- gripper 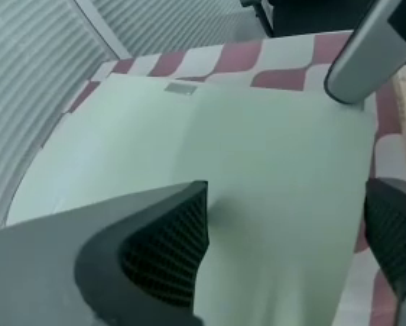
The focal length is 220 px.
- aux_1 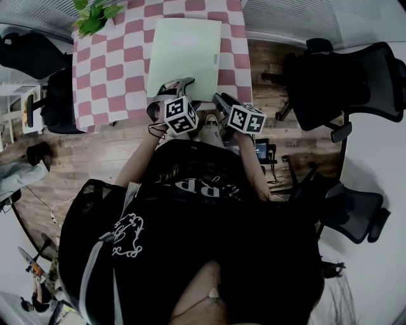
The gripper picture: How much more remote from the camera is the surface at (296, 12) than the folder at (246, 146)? 645 mm.
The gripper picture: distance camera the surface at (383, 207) 63 mm.
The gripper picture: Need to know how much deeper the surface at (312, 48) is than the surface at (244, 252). 97 mm.
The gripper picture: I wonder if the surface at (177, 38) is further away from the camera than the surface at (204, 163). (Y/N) Y.
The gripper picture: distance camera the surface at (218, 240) 137 mm.
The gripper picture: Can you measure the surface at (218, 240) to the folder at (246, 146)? 57 mm.
